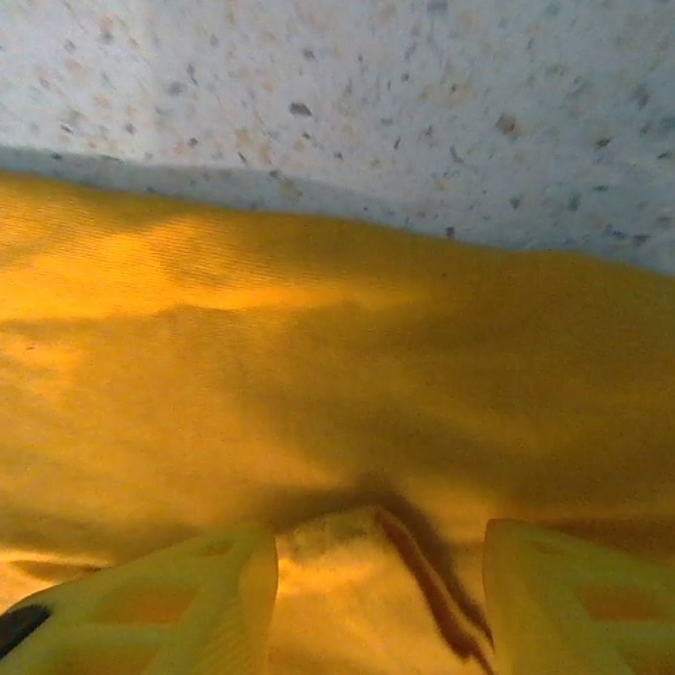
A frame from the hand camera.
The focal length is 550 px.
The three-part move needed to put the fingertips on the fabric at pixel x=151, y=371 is 0.051 metres left, 0.012 metres up and 0.040 metres forward.
